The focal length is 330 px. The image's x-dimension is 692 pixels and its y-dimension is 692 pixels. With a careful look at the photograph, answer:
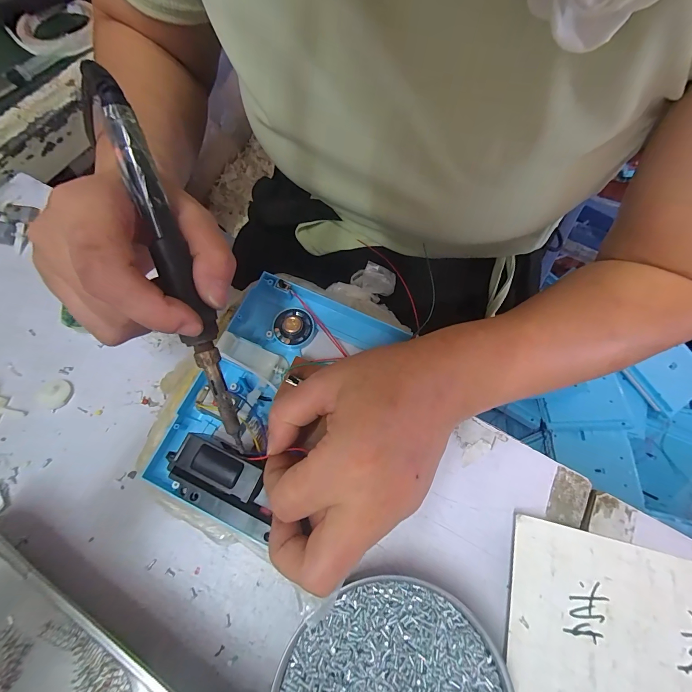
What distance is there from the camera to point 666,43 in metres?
0.127

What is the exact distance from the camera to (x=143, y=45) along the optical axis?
0.269 meters

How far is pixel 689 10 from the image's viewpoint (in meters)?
0.117

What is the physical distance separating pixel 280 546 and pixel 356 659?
10.6 centimetres

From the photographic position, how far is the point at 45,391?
26.0 centimetres

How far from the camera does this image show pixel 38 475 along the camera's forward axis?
242mm

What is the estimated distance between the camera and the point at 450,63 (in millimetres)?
165

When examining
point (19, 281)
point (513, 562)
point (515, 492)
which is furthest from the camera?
point (19, 281)

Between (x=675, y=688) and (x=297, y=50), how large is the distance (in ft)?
1.448

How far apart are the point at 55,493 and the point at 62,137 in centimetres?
38.1

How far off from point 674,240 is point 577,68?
123 millimetres

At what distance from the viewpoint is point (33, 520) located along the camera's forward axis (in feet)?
0.757

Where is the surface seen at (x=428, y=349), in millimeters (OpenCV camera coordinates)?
(46, 2, 181)

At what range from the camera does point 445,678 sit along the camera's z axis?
0.634 feet

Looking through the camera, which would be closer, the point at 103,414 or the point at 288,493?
the point at 288,493

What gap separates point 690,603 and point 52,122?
70.0 cm

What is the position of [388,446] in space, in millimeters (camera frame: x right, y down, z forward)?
(19, 46, 149)

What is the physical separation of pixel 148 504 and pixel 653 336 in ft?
1.204

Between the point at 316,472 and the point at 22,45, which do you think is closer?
the point at 316,472

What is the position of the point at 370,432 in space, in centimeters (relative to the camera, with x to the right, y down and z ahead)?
(1.1, 3.9, 14.8)

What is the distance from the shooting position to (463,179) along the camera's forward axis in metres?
0.195

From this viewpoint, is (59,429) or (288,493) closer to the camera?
(288,493)

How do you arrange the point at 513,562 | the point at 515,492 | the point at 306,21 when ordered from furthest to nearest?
the point at 515,492
the point at 513,562
the point at 306,21
